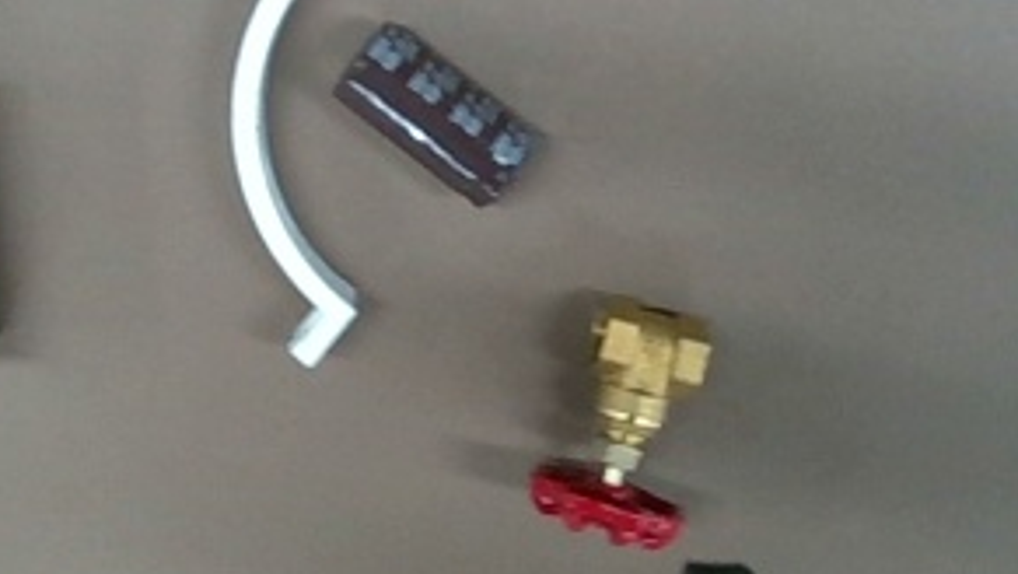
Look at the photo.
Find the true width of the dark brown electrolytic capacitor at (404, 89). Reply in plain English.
I'd say 3.0 cm.
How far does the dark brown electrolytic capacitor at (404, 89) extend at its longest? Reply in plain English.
Around 6.1 cm, longest side.
